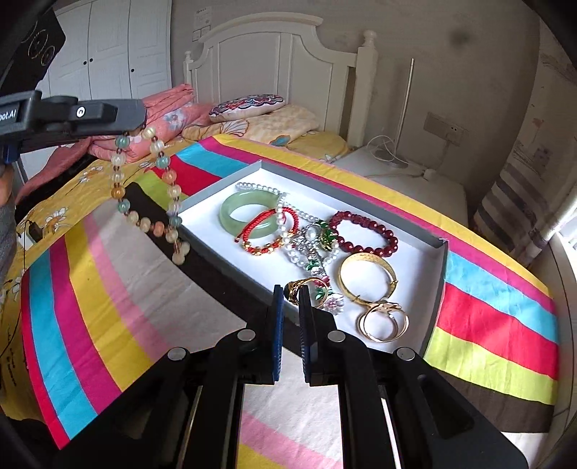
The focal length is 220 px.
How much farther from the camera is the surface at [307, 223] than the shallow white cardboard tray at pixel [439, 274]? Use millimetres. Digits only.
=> 73
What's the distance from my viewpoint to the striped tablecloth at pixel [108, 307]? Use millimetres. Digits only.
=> 168
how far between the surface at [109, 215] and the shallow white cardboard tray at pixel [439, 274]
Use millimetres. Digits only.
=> 459
